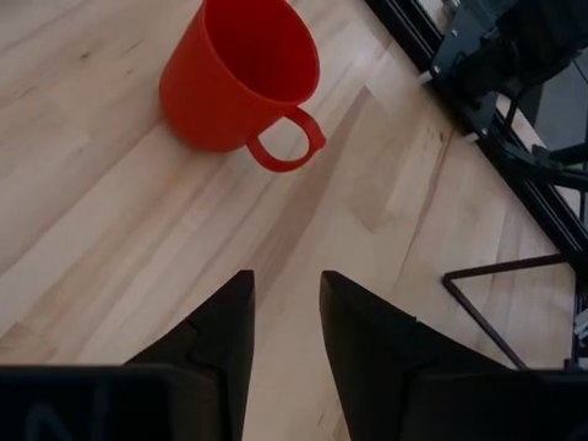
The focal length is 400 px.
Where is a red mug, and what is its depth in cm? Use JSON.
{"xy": [257, 44], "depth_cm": 29.0}
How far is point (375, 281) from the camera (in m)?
0.379
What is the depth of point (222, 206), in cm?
30.6
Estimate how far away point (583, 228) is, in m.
0.649
